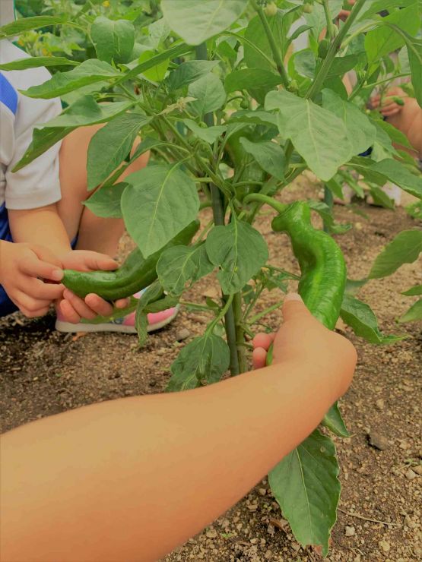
Camera-to-green chili pepper at (125, 273) range? [millimeters]
Answer:
About 879 mm.
What distance is the pink sneaker at (119, 322) from the camera at? [millimeters]
Answer:
About 1170 mm.
Which is nearer to us in this shot, point (159, 437) or point (370, 399)?
Answer:
Point (159, 437).
In three-dimensional space, how far apart are the pink sneaker at (119, 322) and the green chili pepper at (125, 273)? [millimeters]
Answer:
About 300 mm.
